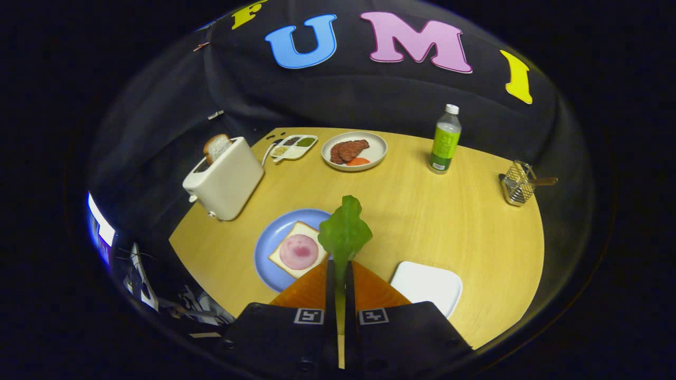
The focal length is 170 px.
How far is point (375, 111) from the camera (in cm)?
59.2
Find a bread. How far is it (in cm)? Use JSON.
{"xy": [219, 143], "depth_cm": 36.1}
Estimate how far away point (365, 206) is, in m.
0.399
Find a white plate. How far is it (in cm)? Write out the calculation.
Position in the image: (374, 152)
Endpoints: (321, 151), (386, 151)
Apparent size = 386 - 321 = 65 px
Actual size ≈ 20.8 cm
Distance = focal length × actual size / apparent size = 170 × 20.8 / 65 = 54.4 cm
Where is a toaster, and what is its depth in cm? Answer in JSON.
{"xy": [222, 182], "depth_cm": 36.3}
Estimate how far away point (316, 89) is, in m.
0.582
